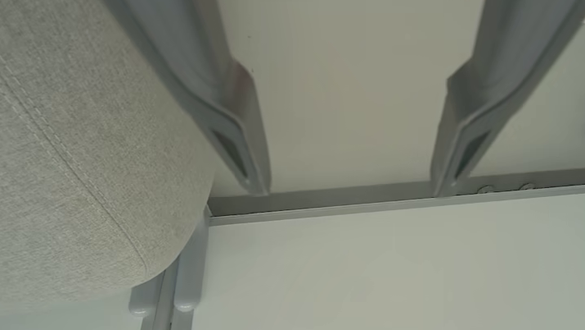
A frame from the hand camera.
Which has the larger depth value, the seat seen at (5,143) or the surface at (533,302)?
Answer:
the surface at (533,302)
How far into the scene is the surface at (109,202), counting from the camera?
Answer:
312mm
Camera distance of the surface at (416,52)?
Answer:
578mm
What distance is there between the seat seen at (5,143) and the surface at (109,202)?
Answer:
77mm
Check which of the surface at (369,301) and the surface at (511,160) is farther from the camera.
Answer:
the surface at (511,160)
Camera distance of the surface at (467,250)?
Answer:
637mm
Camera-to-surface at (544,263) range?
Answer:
600mm
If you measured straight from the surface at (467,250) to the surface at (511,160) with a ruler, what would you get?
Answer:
227mm
